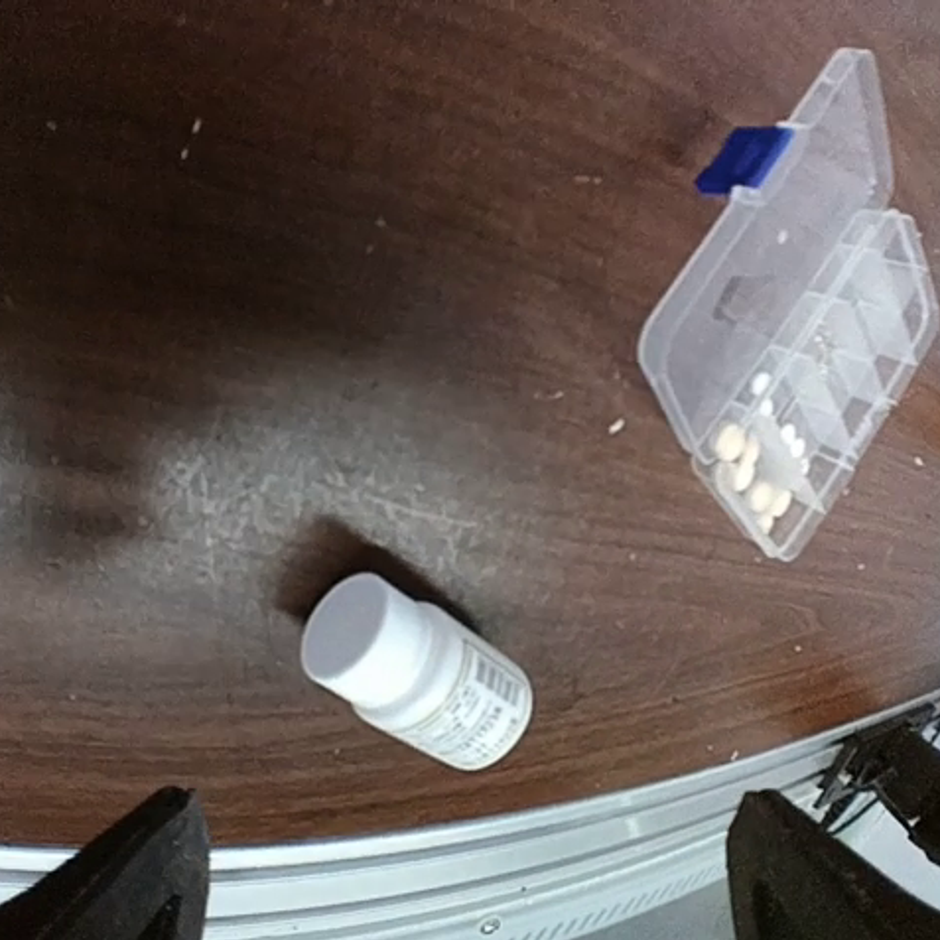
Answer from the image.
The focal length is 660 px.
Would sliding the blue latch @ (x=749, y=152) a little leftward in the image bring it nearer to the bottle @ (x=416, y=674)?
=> yes
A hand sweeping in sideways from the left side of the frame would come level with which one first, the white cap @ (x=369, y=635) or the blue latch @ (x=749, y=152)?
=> the white cap
